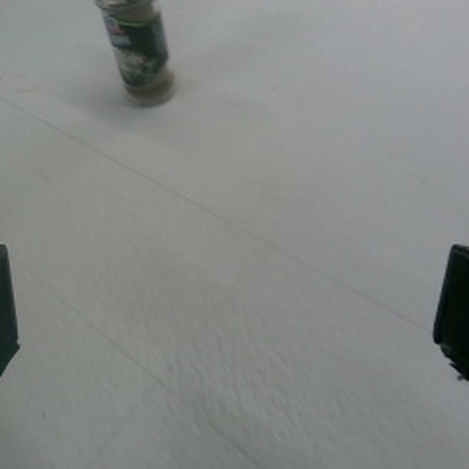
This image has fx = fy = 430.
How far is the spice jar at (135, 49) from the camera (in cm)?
28.4
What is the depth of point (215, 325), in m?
0.211
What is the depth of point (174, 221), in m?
0.251
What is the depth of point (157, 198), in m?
0.263
